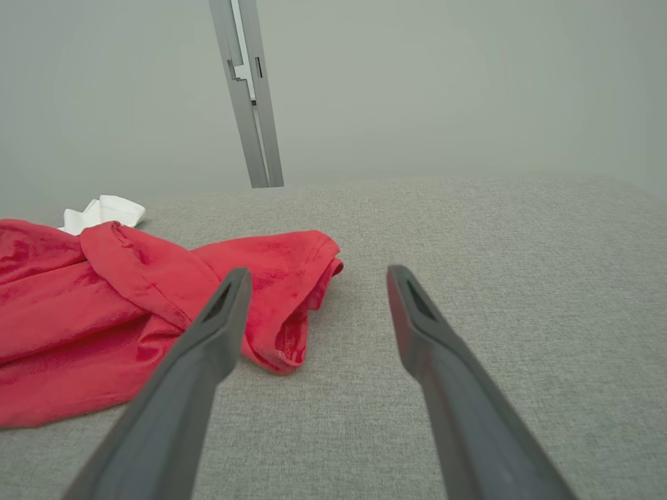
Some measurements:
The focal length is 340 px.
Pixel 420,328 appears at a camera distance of 85 millimetres.
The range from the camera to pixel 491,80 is 642 millimetres.
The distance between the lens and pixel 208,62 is 633 millimetres.
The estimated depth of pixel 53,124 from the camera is 702 millimetres.
